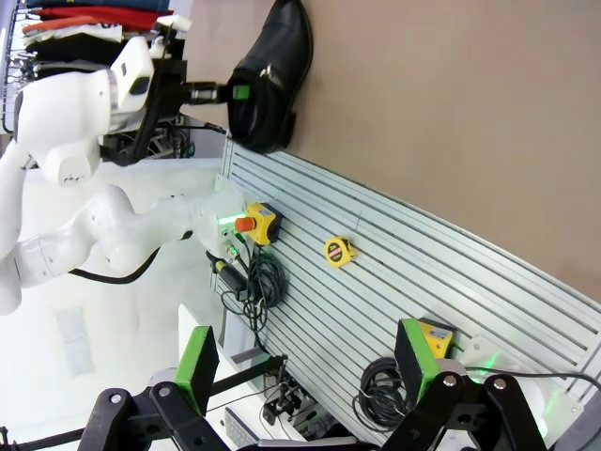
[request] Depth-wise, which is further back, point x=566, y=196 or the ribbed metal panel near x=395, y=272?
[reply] ribbed metal panel near x=395, y=272
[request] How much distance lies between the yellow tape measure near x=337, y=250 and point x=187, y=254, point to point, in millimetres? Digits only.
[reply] 1712
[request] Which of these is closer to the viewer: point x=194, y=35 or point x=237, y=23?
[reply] point x=237, y=23
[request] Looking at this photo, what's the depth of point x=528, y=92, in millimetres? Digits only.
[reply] 282
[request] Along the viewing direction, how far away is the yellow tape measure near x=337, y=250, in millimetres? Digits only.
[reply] 684
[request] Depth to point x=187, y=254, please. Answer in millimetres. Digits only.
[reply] 2178
